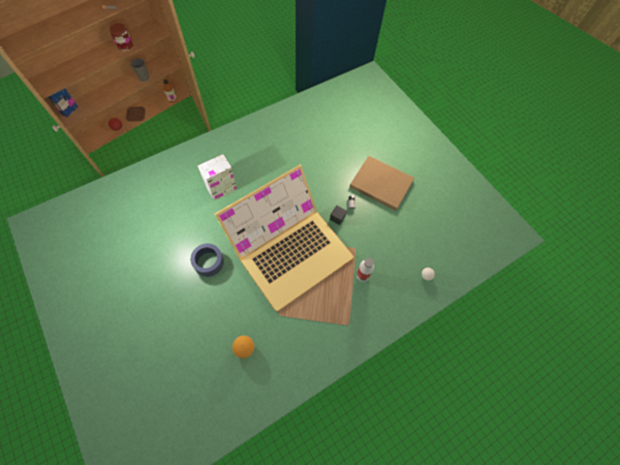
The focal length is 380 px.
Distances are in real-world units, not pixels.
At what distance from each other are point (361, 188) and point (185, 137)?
1.44 metres

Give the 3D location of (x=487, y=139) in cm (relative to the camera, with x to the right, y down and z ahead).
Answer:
(116.2, -61.1, 247.0)

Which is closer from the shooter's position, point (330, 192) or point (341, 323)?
point (341, 323)

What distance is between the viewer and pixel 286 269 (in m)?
1.30

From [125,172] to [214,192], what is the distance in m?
0.39

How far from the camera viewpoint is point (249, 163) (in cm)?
150.7

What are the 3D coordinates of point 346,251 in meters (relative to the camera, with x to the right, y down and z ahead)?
(0.129, 0.067, 1.341)

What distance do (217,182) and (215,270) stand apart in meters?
0.31

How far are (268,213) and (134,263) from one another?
499 mm

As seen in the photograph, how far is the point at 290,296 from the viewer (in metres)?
1.26

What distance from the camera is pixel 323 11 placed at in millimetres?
1950

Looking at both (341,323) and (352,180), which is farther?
(352,180)

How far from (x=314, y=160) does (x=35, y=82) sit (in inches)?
61.68

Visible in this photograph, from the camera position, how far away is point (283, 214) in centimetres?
132.8

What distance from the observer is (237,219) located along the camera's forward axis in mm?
1240

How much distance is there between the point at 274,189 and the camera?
4.160ft

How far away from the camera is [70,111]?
214.0 cm

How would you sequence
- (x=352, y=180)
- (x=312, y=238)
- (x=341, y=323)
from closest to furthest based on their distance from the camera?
1. (x=341, y=323)
2. (x=312, y=238)
3. (x=352, y=180)

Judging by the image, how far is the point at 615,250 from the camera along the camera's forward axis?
2150 mm

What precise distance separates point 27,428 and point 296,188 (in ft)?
5.32

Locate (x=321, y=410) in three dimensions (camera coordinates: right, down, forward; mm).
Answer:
(51, 821, 1745)

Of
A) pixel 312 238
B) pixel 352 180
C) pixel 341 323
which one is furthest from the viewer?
pixel 352 180
